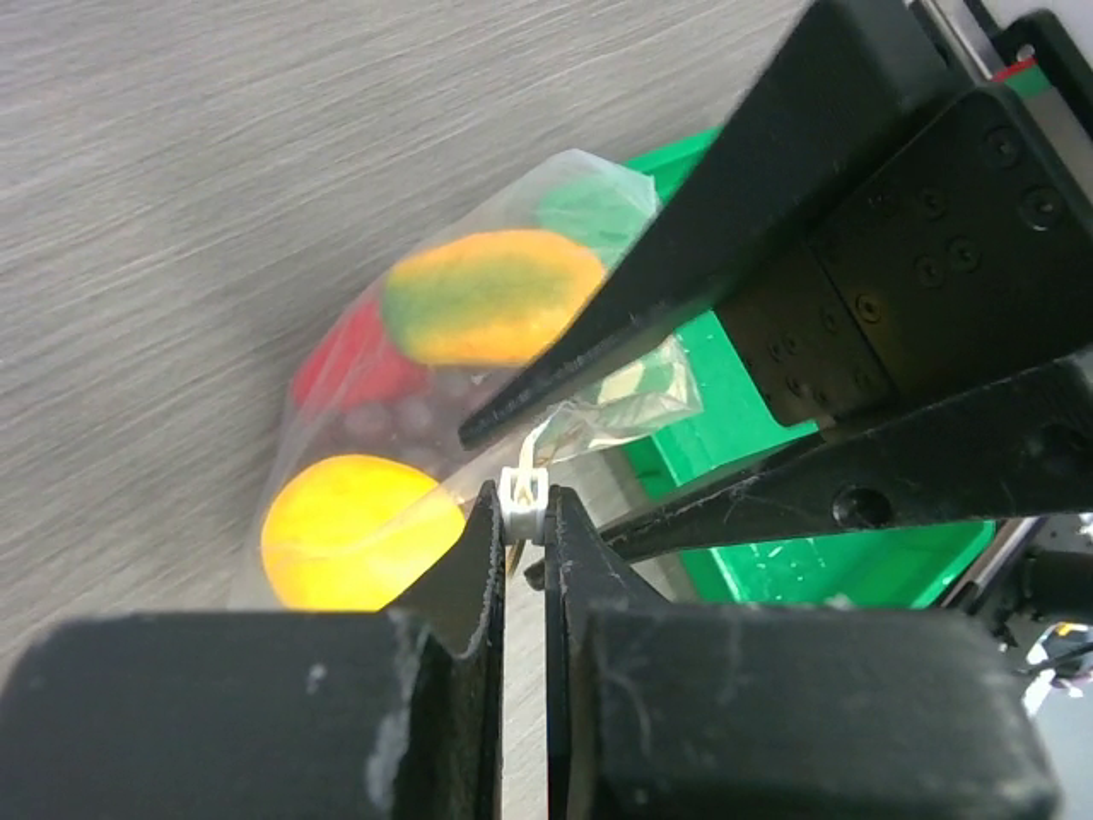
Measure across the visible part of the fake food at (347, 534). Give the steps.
Actual size ≈ 6.6 cm
Opposite edges: (277, 596), (419, 472)
Size in pixels = √((419 - 277)² + (596 - 472)²) = 189 px
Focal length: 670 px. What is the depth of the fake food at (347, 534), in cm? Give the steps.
Distance = focal length · actual size / size in pixels = 670 · 6.6 / 189 = 23.4 cm
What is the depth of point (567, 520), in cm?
12.0
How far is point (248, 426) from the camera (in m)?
0.368
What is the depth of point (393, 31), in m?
0.437
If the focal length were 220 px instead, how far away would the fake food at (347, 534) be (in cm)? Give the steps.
Distance = focal length · actual size / size in pixels = 220 · 6.6 / 189 = 7.7 cm
